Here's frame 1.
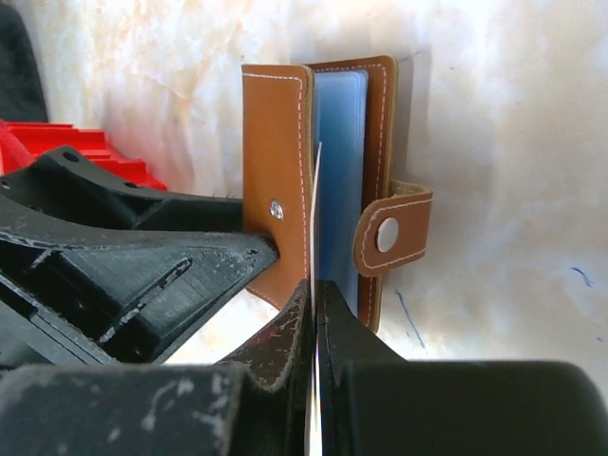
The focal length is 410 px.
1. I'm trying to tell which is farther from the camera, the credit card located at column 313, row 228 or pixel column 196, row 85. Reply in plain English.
Pixel column 196, row 85 is more distant.
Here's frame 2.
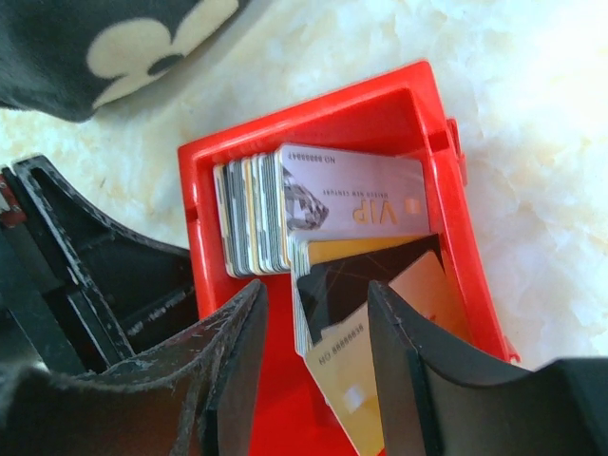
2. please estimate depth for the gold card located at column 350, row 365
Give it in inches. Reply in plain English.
Maybe 6.4 inches.
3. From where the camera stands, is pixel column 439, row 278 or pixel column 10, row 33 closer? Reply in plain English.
pixel column 439, row 278
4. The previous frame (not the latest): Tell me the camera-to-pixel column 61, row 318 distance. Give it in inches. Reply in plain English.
6.4 inches or so.
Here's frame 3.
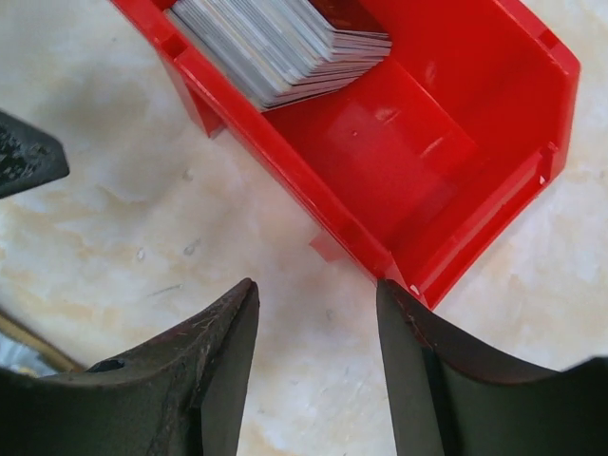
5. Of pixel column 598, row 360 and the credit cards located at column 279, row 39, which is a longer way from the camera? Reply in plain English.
The more distant is the credit cards located at column 279, row 39.
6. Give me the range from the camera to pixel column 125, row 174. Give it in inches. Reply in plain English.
That's 8.5 inches.
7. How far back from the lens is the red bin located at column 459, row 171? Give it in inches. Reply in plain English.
About 8.9 inches.
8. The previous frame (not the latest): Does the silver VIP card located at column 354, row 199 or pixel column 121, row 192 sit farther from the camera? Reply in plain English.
Pixel column 121, row 192 is further.
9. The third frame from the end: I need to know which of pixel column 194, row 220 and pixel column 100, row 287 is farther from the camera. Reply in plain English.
It's pixel column 194, row 220.
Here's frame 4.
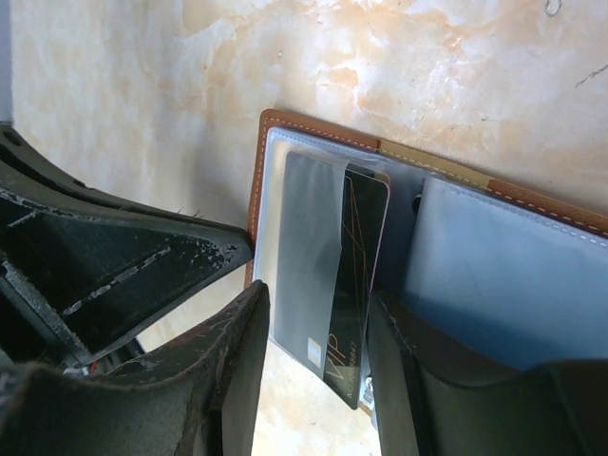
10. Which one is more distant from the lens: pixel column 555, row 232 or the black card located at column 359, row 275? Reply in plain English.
I think the black card located at column 359, row 275.
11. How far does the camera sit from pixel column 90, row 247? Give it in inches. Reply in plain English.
Maybe 6.7 inches.
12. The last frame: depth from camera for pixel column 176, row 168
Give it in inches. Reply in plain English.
Looks like 9.6 inches.
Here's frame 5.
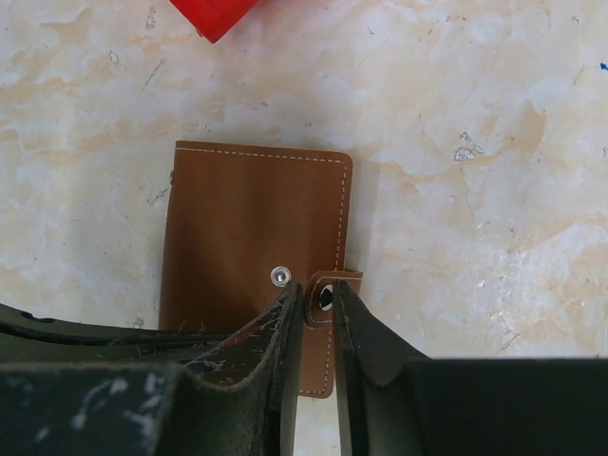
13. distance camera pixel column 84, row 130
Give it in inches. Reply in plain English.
8.1 inches.
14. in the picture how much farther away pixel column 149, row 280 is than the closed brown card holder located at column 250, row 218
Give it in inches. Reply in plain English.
It's 1.1 inches deeper.
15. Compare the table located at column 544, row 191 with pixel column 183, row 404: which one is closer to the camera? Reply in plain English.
Pixel column 183, row 404, it seems.
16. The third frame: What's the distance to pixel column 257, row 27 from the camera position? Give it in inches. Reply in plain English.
Around 6.4 inches.
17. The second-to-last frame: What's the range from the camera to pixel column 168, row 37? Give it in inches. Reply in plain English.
I'd say 9.0 inches.
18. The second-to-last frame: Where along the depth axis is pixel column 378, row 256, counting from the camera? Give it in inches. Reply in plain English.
Close to 5.4 inches.
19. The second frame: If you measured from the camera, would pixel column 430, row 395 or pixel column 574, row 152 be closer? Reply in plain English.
Pixel column 430, row 395 sits closer.
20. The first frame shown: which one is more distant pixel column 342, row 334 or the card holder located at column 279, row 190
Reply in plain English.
Farther: the card holder located at column 279, row 190
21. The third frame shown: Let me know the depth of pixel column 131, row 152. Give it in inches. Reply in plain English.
I'd say 8.6 inches.
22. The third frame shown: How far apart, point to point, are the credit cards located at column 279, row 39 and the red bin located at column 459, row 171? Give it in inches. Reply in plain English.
Roughly 4.9 inches in a straight line.
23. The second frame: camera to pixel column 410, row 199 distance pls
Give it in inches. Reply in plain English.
Close to 8.0 inches.
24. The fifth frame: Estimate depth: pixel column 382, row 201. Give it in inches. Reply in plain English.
It's about 7.0 inches away.
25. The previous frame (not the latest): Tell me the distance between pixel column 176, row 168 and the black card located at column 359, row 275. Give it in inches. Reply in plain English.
Best guess: 5.9 inches.
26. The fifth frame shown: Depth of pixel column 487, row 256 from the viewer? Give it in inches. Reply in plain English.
Pixel column 487, row 256 sits about 6.6 inches away.
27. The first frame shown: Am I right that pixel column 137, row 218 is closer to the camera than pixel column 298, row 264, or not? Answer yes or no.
No.
